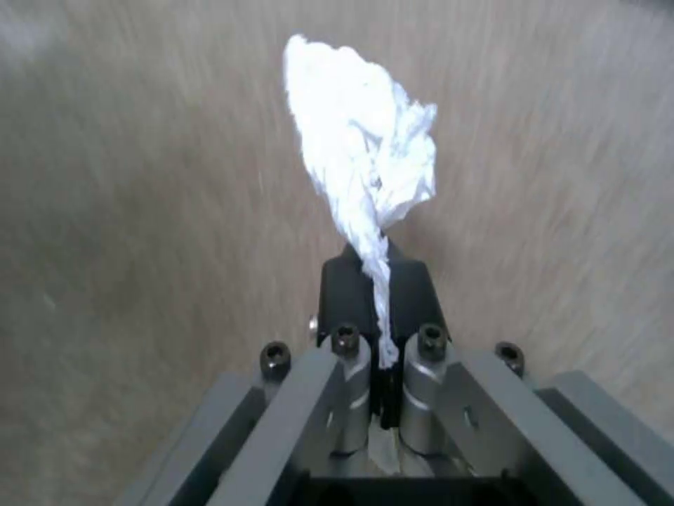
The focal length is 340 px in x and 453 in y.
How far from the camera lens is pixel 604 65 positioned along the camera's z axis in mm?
245

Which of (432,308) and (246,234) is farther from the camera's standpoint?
(246,234)

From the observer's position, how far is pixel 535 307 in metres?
0.18

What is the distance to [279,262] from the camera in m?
0.19

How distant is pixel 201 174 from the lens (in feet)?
0.67

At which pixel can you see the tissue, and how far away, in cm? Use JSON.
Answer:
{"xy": [366, 148], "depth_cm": 13.2}

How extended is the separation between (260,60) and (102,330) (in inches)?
6.27

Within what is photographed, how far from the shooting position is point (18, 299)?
174mm

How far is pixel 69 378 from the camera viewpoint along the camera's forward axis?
0.16 metres

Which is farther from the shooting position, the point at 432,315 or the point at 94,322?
the point at 94,322

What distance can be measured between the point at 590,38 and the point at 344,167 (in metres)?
0.24

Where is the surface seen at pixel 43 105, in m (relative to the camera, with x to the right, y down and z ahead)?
(-0.192, -0.070, 0.219)

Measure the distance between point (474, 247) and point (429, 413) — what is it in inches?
4.45

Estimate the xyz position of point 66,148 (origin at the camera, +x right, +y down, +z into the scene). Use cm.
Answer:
(-16.8, -4.6, 20.8)

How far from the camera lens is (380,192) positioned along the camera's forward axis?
13.0 centimetres

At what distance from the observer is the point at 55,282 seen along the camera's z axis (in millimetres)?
178

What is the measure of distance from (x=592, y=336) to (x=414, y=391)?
133 mm

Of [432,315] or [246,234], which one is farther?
[246,234]
